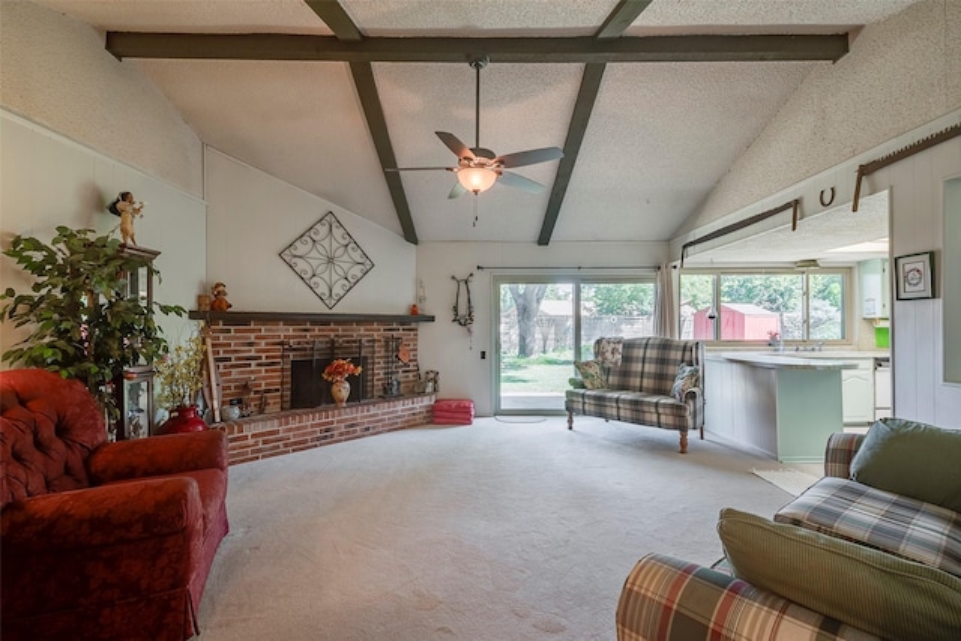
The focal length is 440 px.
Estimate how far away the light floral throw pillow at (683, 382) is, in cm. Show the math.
Edges: (691, 365), (681, 401)
Actual span ~ 37.0 cm
Span in the image = sqrt((691 - 681)**2 + (401 - 365)**2) = 37 px
Depth = focal length * actual span / span in the image = 440 * 37.0 / 37 = 440.0 cm
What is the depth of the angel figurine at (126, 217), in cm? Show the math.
Edges: (125, 191), (125, 244)
Actual span ~ 35.4 cm
Span in the image = 244 - 191 = 53 px
Depth = focal length * actual span / span in the image = 440 * 35.4 / 53 = 293.9 cm
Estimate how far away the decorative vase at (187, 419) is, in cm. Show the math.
Edges: (160, 431), (208, 426)
Actual span ~ 35.2 cm
Span in the image = sqrt((208 - 160)**2 + (431 - 426)**2) = 48 px
Depth = focal length * actual span / span in the image = 440 * 35.2 / 48 = 322.7 cm
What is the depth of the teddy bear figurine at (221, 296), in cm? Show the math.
Edges: (221, 281), (221, 311)
Actual span ~ 27.4 cm
Span in the image = 311 - 281 = 30 px
Depth = focal length * actual span / span in the image = 440 * 27.4 / 30 = 401.9 cm
